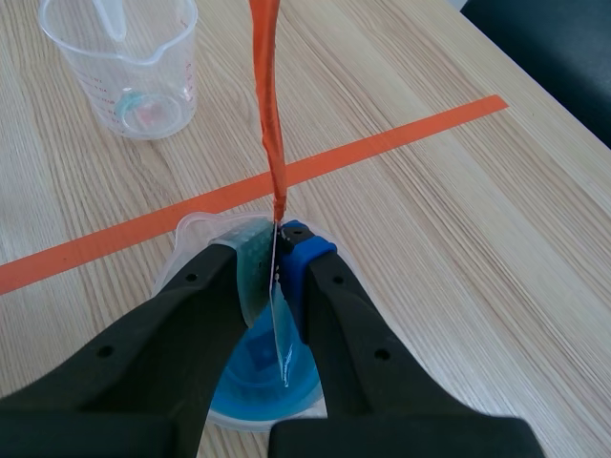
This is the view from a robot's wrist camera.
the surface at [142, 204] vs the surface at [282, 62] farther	the surface at [282, 62]
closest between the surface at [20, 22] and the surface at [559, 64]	the surface at [20, 22]
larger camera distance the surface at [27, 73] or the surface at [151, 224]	the surface at [27, 73]
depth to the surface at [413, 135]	34.7 centimetres
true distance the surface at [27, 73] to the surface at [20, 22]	7.2 centimetres
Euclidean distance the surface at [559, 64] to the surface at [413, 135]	25.6 centimetres
